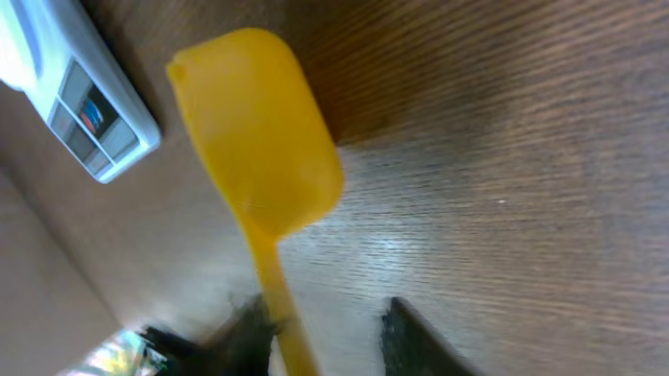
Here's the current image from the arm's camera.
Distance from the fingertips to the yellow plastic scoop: 5.1 centimeters.
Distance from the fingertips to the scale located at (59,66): 23.4 centimeters.
